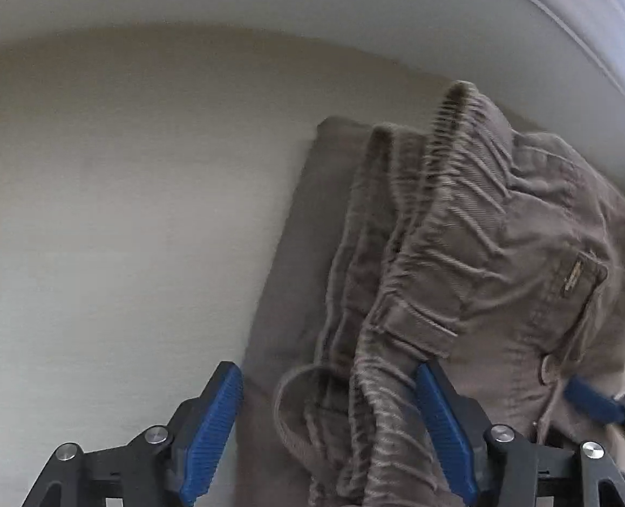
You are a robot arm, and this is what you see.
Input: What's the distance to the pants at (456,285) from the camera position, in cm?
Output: 12.5
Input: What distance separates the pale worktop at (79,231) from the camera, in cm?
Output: 16.7
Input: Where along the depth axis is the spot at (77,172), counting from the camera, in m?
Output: 0.172
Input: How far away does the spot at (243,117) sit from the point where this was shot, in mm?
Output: 214
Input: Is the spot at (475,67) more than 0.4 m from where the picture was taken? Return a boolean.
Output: False
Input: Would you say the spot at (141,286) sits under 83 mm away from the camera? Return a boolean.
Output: False
